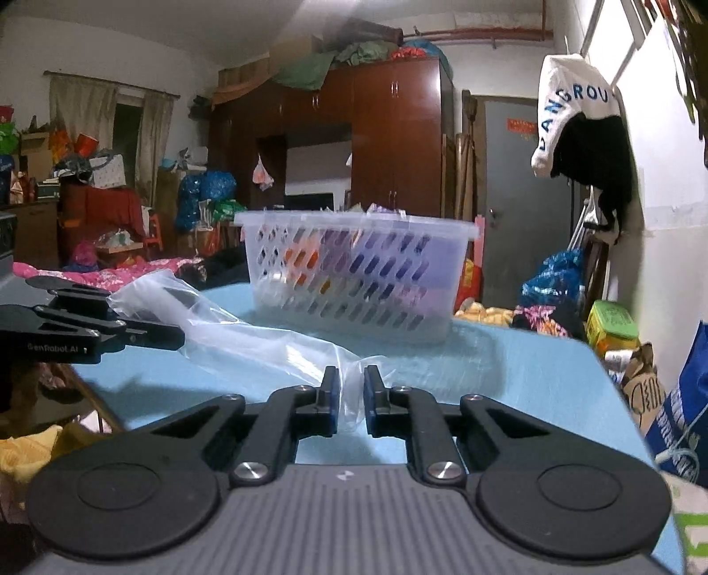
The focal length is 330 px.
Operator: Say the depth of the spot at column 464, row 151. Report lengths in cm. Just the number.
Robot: 252.1
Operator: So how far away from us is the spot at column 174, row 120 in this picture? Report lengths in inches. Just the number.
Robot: 123.3
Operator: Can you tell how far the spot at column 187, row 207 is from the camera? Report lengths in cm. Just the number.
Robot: 301.6
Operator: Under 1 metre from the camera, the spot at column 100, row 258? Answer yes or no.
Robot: No.
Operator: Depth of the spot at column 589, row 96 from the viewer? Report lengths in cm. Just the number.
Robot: 91.1
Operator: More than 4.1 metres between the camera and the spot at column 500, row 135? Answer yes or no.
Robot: No.
